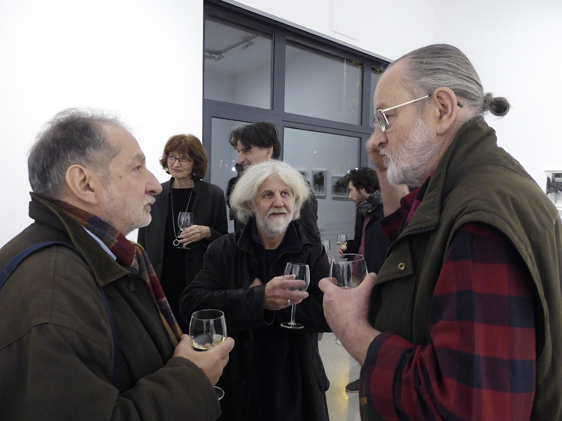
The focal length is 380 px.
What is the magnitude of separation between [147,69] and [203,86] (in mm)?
628

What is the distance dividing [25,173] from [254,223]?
1.99m

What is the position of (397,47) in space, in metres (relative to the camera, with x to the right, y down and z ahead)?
(1.79, -2.52, 5.84)

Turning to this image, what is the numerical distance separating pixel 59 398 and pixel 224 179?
3676 mm

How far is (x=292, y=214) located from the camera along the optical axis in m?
2.11

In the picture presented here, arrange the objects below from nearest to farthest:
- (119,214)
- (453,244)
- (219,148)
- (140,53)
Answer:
1. (453,244)
2. (119,214)
3. (140,53)
4. (219,148)

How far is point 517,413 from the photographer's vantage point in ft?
2.57

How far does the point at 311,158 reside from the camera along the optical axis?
5.46m

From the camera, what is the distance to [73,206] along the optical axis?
1.10 metres

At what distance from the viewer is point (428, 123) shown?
1.12m

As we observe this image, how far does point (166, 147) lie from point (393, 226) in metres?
2.01

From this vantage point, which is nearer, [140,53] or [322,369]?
[322,369]

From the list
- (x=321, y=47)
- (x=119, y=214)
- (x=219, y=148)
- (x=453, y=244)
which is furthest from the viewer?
(x=321, y=47)

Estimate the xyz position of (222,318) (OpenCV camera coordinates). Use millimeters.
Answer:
(-202, 370, 1302)

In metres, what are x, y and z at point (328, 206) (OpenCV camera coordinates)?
(0.73, -0.06, 5.80)

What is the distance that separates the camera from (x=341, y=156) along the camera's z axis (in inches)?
232

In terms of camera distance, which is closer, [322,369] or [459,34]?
[322,369]

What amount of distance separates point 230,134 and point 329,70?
9.39 ft

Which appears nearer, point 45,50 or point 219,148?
point 45,50

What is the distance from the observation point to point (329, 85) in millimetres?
5492

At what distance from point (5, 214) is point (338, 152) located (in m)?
4.32

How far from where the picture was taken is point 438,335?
32.7 inches

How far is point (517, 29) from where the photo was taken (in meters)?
5.20
